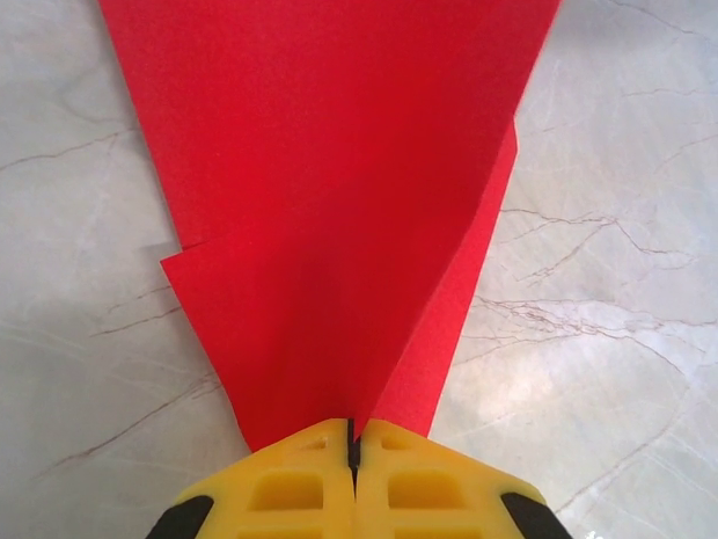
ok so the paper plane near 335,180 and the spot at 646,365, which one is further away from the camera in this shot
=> the spot at 646,365
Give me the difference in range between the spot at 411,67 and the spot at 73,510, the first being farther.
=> 42 millimeters
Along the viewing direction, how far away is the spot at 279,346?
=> 91 millimeters
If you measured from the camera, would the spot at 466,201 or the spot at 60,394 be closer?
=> the spot at 60,394
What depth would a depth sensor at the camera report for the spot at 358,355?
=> 98 millimeters
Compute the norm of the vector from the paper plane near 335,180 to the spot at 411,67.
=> 39 millimeters
